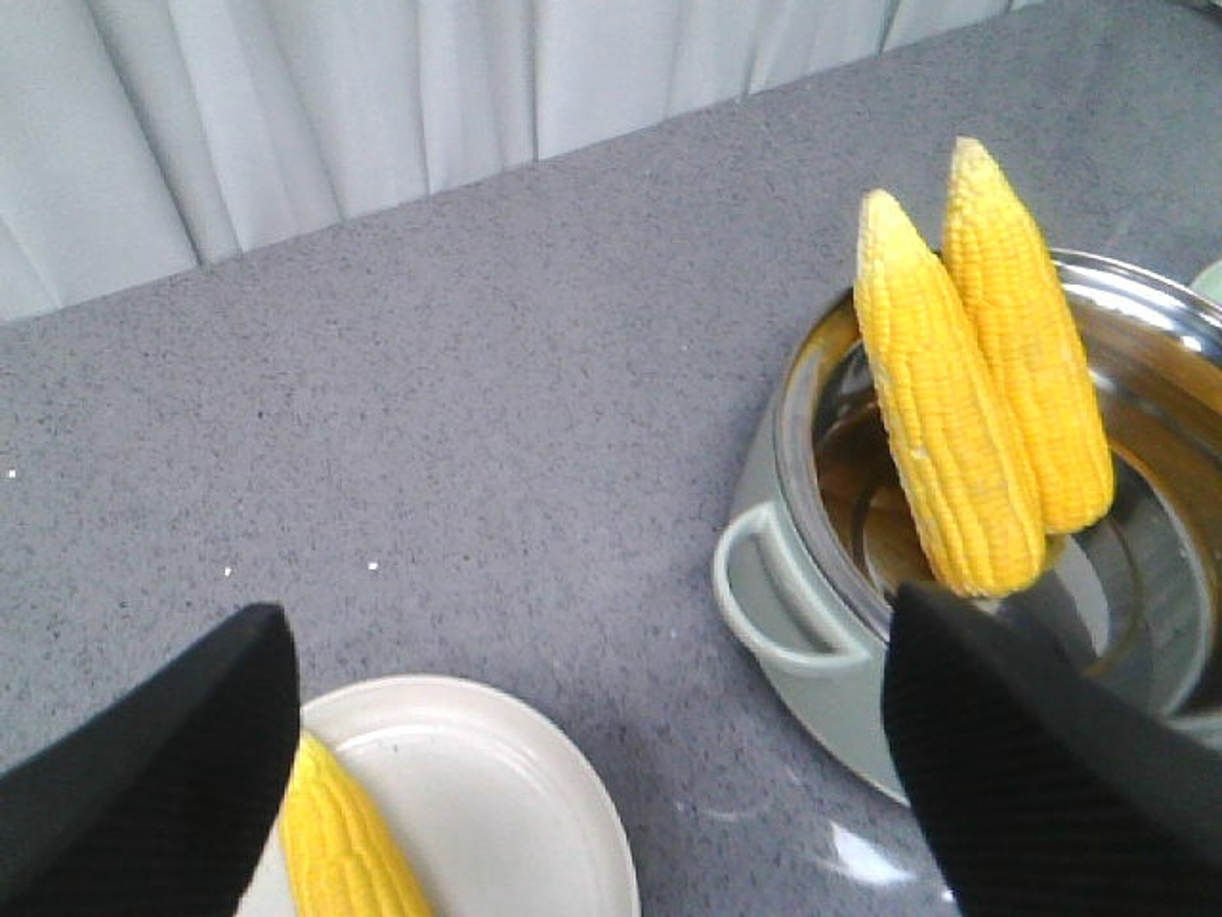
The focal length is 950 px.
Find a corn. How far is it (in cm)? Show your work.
Location: (999, 262)
Edge pixels: (955, 148), (1096, 518)
Apparent size = √((1096 - 955)² + (518 - 148)²) = 396 px
Actual size ≈ 17.4 cm
Depth = focal length × actual size / apparent size = 950 × 17.4 / 396 = 41.7 cm
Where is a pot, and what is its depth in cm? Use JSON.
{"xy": [816, 545], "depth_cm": 36.2}
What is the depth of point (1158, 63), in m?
0.780
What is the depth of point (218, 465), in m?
0.535
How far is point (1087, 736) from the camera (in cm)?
8.2
